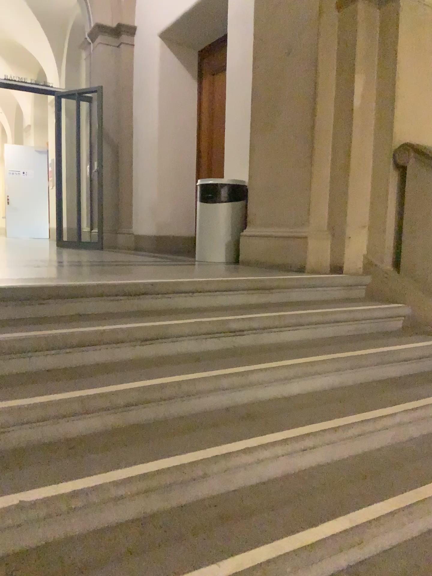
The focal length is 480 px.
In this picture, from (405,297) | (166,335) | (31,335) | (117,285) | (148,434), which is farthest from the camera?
(405,297)

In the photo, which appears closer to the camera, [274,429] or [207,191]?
[274,429]

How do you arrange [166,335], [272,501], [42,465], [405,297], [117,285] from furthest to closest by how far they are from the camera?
1. [405,297]
2. [117,285]
3. [166,335]
4. [272,501]
5. [42,465]

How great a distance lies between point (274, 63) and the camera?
3486 millimetres

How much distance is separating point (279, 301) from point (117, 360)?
112 centimetres

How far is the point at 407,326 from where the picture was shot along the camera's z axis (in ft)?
9.20

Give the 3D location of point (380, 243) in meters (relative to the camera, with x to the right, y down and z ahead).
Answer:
(1.10, -0.26, 3.18)

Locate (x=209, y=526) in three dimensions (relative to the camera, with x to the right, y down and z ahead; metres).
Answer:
(-0.02, 0.73, 1.43)

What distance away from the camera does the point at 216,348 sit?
218cm

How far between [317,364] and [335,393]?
151 millimetres

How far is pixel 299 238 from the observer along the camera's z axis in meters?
3.31

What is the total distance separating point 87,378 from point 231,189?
8.91 feet

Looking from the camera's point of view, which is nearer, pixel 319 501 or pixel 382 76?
pixel 319 501

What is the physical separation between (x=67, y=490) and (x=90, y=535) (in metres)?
0.17

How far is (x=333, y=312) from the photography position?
270 centimetres

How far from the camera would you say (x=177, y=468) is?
1501 millimetres

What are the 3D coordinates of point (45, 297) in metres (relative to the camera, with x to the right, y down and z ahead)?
(-0.79, 0.07, 2.22)

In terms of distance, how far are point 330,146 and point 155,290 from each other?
164 centimetres

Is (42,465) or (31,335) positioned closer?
(42,465)

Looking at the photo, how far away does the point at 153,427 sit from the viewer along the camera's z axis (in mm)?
1746

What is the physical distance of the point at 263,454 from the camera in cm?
167

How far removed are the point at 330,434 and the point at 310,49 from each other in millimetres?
2543

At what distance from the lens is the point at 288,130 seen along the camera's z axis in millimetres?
3326
